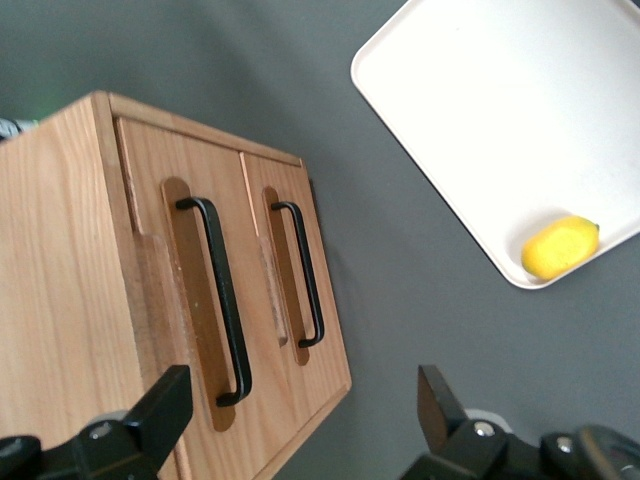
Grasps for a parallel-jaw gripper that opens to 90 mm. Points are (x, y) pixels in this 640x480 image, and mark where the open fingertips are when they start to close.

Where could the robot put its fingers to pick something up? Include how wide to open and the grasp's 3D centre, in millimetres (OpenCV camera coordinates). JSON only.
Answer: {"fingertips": [[535, 222], [582, 272]], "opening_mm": 74, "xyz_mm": [264, 7, 433]}

